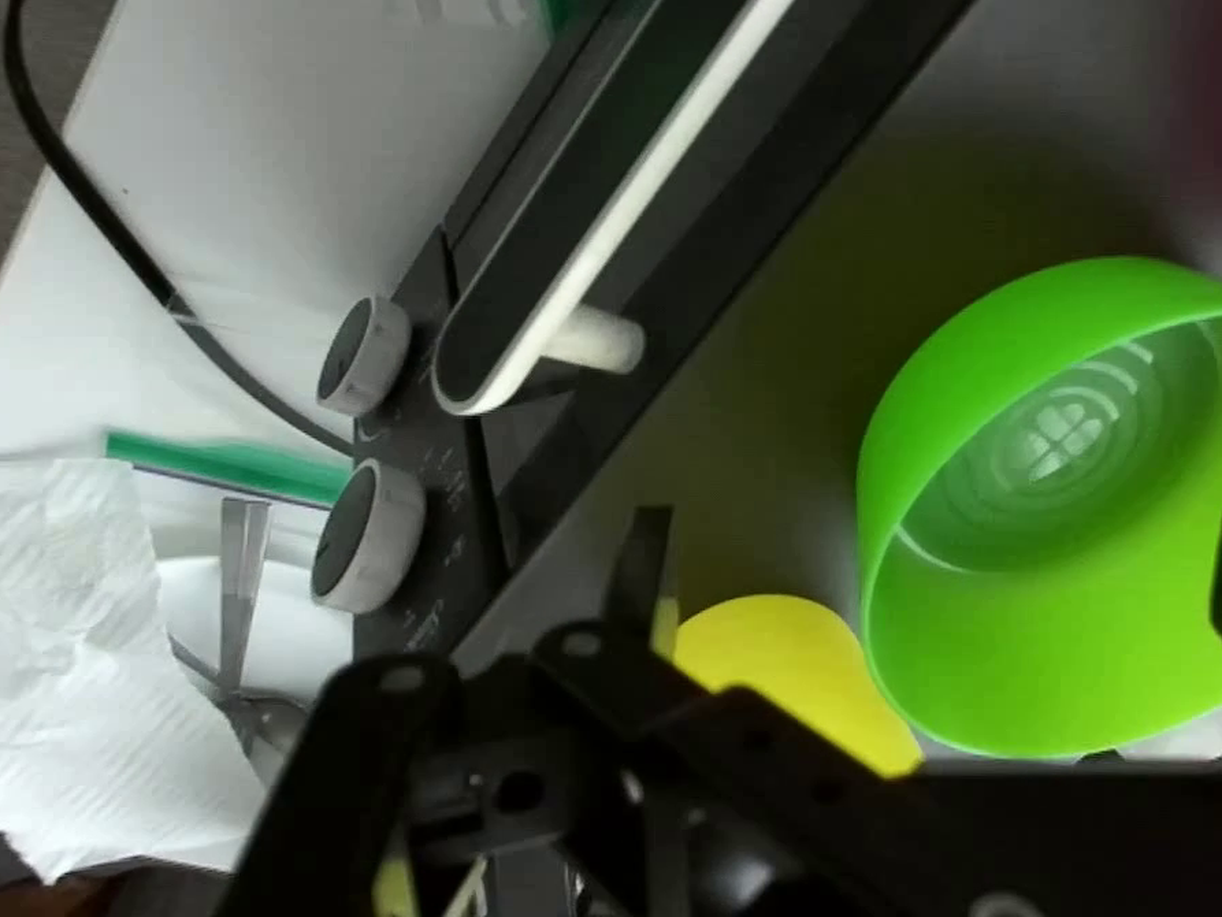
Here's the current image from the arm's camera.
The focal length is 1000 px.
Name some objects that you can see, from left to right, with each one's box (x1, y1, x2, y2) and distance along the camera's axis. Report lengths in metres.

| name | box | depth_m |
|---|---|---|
| white plate | [157, 557, 352, 702] | 0.506 |
| metal utensil | [170, 636, 309, 754] | 0.525 |
| metal utensil | [216, 497, 270, 753] | 0.449 |
| black cable | [438, 226, 510, 593] | 0.259 |
| yellow plastic object | [673, 595, 922, 777] | 0.237 |

